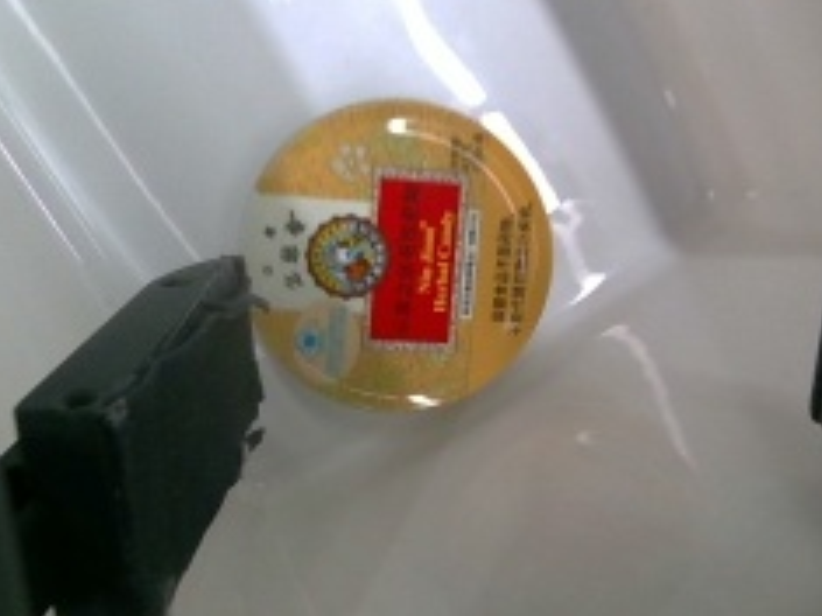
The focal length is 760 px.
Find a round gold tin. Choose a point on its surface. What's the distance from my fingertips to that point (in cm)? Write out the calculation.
Where the fingertips would meet: at (534, 302), depth ≈ 11.2 cm
Round gold tin: at (400, 253), depth ≈ 17.0 cm
Forward = object depth - fingertip depth = 17.0 - 11.2 = 5.8 cm
Right of the fingertips ≈ -2.5 cm
Down from the fingertips ≈ -0.8 cm
Straight-line distance = sqrt(forward^2 + right^2 + down^2) = sqrt(5.8^2 + (-2.5)^2 + (-0.8)^2) = 6.4 cm
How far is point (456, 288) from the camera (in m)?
0.173
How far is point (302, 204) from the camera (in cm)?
16.6
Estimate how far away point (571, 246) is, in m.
0.201
